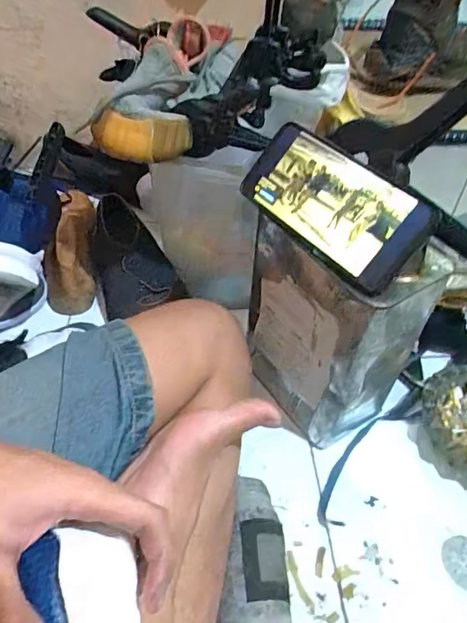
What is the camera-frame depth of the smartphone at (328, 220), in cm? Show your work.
Opposite edges: (263, 150), (408, 259)
True size across the line of sight ≈ 15.1 cm
Apparent size = √((408 − 263)² + (259 − 150)²) = 181 px
Focal length ≈ 470 px
Distance = focal length × true size / apparent size = 470 × 15.1 / 181 = 39.2 cm
